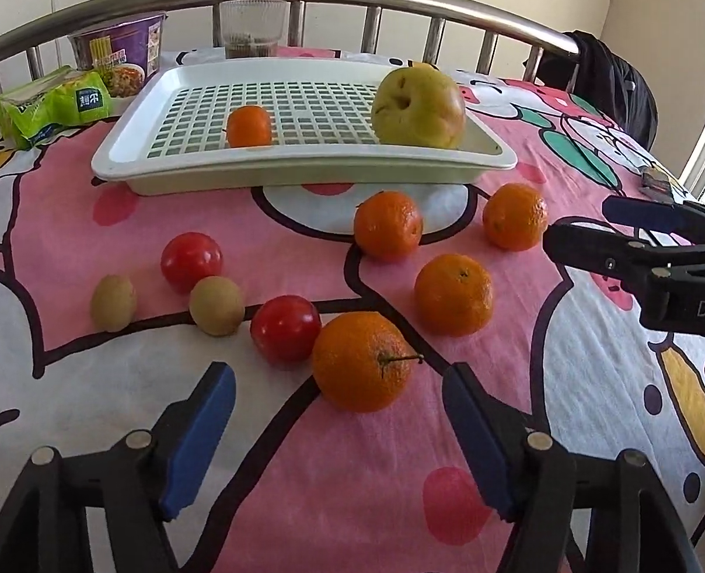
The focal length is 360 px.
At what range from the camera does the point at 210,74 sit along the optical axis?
0.338 m

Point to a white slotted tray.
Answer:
(489, 151)

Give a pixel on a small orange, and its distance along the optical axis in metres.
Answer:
(250, 126), 0.215 metres

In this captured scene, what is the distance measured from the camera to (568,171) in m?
0.346

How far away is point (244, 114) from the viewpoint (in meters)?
0.215

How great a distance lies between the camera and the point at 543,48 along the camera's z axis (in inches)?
24.09

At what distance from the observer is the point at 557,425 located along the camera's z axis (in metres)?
0.146

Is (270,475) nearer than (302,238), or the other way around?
(270,475)

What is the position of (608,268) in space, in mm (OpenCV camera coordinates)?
(103, -6, 118)

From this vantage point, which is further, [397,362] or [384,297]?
[384,297]

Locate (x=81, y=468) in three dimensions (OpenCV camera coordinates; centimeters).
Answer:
(-6.4, 4.5, 6.0)

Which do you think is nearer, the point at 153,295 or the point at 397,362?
the point at 397,362

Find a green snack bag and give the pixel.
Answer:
(49, 104)

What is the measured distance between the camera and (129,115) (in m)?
0.228

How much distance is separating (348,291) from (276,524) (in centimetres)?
11.8

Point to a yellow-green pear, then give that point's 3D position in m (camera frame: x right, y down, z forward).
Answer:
(417, 107), at (0.045, -0.120, 0.218)

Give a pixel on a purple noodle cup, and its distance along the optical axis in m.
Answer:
(121,45), 0.272 m

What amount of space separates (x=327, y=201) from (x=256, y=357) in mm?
123

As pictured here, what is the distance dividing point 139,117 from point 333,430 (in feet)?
0.922

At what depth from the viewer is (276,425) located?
0.442ft

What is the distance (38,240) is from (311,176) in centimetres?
20.0

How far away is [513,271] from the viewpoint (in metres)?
0.216

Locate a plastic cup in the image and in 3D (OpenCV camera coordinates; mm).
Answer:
[252,28], at (-119, -316, 345)
